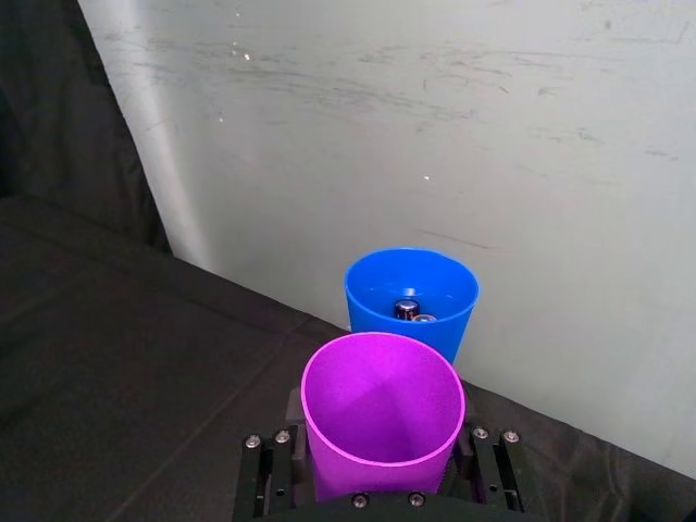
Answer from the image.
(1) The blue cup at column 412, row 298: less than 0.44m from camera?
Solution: Yes
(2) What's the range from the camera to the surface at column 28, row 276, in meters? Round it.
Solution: Around 0.51m
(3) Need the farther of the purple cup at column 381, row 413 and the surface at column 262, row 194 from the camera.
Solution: The surface at column 262, row 194
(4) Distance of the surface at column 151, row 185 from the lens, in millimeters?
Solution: Around 946mm
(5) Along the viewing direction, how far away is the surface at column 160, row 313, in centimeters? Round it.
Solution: Around 46cm
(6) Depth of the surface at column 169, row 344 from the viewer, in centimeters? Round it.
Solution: Around 42cm
